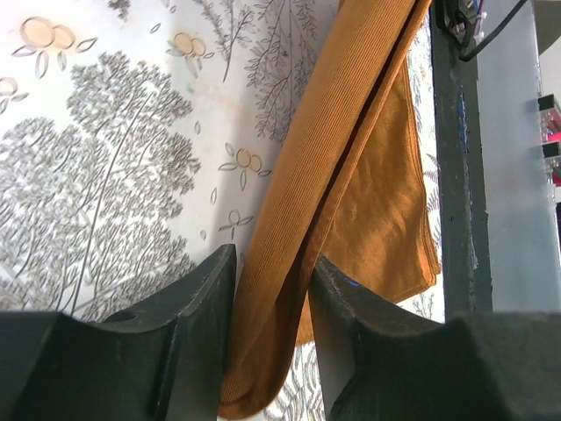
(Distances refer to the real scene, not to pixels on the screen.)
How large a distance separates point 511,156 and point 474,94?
5.97 inches

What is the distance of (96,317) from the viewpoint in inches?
4.82

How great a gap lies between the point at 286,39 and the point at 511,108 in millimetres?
524

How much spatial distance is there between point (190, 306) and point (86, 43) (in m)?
0.115

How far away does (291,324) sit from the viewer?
0.466 feet

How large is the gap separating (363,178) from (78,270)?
18.3 centimetres

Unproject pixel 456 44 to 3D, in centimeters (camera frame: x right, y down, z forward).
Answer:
(21.4, -20.3, 42.2)

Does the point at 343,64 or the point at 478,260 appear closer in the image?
the point at 343,64

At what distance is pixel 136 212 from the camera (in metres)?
0.137

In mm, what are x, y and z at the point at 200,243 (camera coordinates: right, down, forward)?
(-36, 15, 155)

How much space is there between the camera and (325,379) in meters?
0.098

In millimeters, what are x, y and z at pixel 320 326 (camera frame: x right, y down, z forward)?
(12, 36, 106)

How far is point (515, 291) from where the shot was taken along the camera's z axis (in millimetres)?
467

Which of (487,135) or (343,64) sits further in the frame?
(487,135)

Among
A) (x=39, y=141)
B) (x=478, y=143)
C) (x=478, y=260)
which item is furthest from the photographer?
(x=478, y=143)

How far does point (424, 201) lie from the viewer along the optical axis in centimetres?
28.8

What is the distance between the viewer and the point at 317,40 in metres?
0.232

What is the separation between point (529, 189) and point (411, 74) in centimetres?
40.9

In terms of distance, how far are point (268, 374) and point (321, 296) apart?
0.197 feet

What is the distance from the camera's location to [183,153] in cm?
15.5

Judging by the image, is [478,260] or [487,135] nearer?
[478,260]

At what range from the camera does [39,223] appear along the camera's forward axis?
0.114m

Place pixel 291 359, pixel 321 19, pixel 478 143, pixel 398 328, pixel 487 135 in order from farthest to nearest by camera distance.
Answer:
pixel 487 135, pixel 478 143, pixel 321 19, pixel 291 359, pixel 398 328
